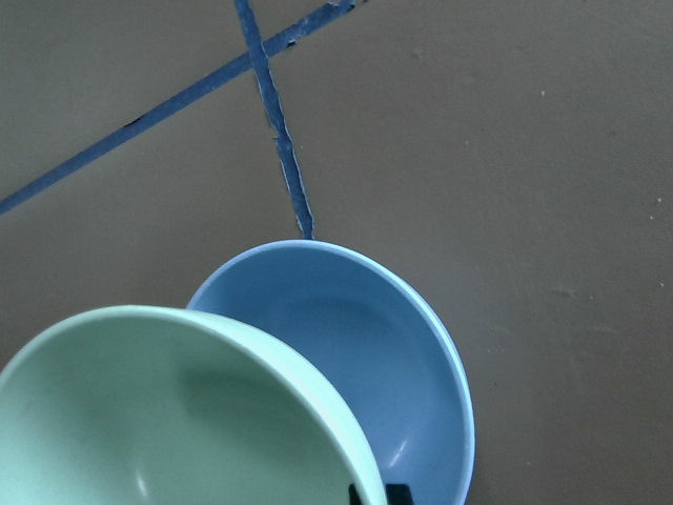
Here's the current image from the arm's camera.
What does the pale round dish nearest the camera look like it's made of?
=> Smooth plastic, by the look of it
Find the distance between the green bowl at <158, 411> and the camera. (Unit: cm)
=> From the viewpoint of this photo, the green bowl at <158, 411> is 19.0 cm away.
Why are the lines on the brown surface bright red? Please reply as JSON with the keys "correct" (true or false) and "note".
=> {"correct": false, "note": "The lines on the surface are blue, not red."}
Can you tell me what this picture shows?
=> A pale green bowl partly covers a blue bowl on a brownish surface marked with crossing blue lines, with the dark tips of a gripper at the bottom edge.
